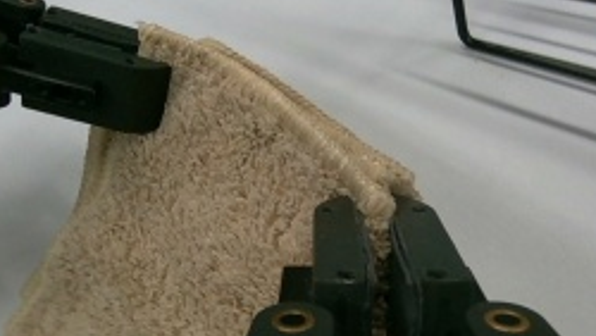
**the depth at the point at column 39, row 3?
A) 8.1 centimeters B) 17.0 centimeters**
B)

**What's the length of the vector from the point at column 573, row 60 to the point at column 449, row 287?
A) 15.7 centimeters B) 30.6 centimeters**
A)

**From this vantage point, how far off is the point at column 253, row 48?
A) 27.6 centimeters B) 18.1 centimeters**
A)

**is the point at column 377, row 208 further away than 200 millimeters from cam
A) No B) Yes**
A)

